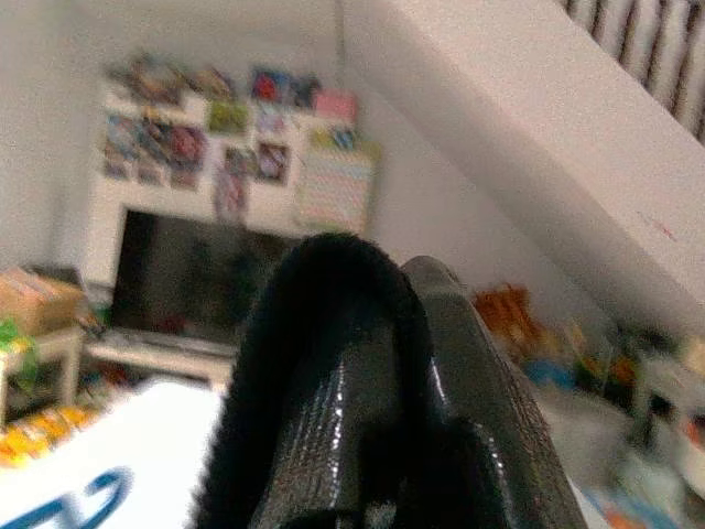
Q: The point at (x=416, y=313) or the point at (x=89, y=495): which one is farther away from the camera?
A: The point at (x=89, y=495)
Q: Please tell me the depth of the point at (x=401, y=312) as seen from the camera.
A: About 6.7 cm
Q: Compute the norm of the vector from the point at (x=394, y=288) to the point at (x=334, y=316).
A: About 1.0 cm
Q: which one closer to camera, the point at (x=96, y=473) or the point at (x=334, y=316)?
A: The point at (x=334, y=316)
